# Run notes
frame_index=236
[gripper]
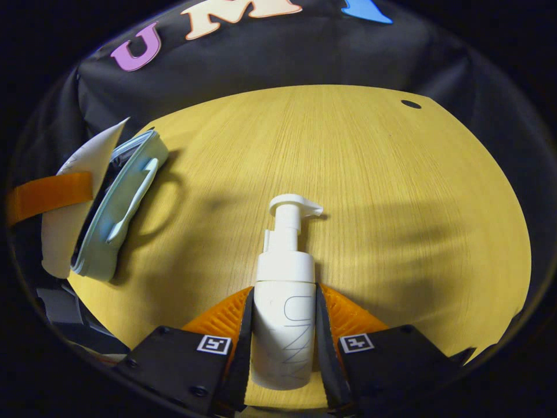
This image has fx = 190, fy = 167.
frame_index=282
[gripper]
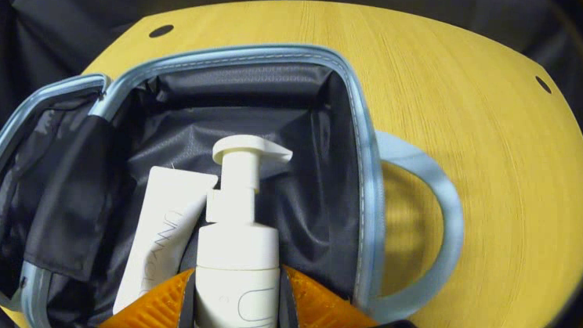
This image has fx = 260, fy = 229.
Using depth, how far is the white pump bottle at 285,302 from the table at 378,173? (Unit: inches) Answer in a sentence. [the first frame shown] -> The vector from the white pump bottle at 285,302 to the table at 378,173 has a length of 7.6 inches.
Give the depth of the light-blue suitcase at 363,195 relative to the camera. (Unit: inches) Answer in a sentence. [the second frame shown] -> The light-blue suitcase at 363,195 sits 5.5 inches from the camera.
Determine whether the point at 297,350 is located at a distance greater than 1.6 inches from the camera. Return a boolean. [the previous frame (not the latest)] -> true
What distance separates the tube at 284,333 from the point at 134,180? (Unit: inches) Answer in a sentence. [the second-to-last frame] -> The tube at 284,333 and the point at 134,180 are 11.7 inches apart.
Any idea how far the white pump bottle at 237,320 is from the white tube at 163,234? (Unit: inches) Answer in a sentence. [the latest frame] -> The segment joining the white pump bottle at 237,320 and the white tube at 163,234 has a length of 3.7 inches.
